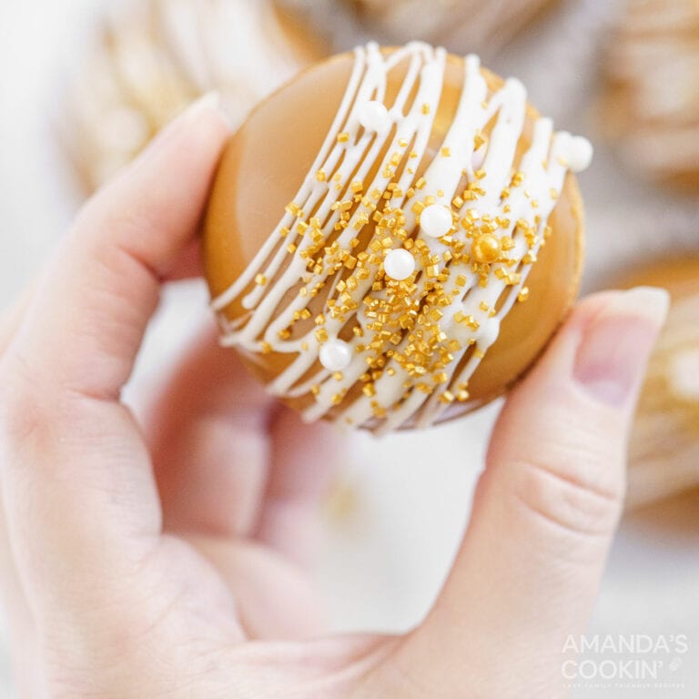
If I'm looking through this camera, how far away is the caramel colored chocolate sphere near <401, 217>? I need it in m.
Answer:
0.175 m
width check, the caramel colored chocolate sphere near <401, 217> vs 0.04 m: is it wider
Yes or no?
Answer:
Yes
